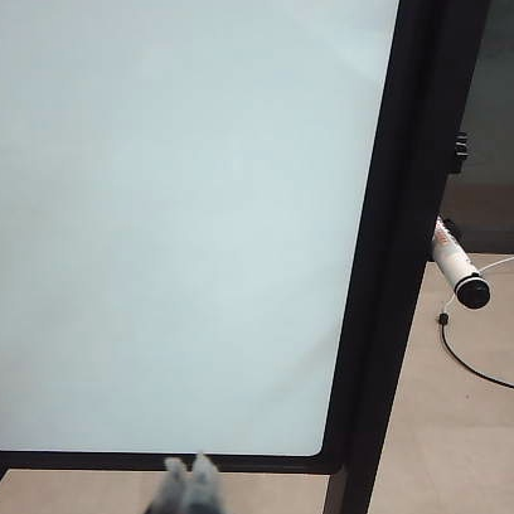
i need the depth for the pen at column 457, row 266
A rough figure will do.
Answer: 28 cm.
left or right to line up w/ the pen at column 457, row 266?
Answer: Right.
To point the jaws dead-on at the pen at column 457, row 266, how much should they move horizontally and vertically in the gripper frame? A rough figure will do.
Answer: 11 cm to the right, 7 cm down.
